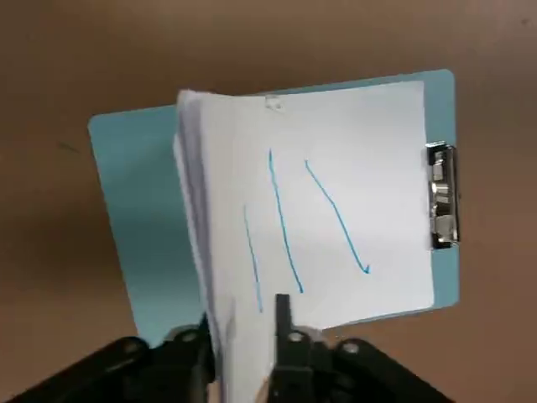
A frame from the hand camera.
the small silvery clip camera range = 29.8 centimeters
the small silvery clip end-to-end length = 10.0 centimeters
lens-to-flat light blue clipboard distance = 27.4 centimeters
